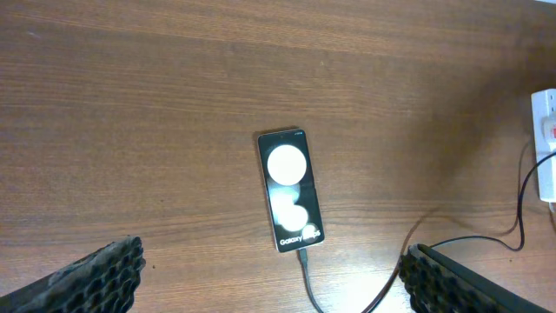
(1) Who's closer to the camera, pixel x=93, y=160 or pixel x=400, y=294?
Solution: pixel x=93, y=160
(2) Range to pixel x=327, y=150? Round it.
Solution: about 42 cm
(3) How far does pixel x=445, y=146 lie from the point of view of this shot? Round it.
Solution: about 48 cm
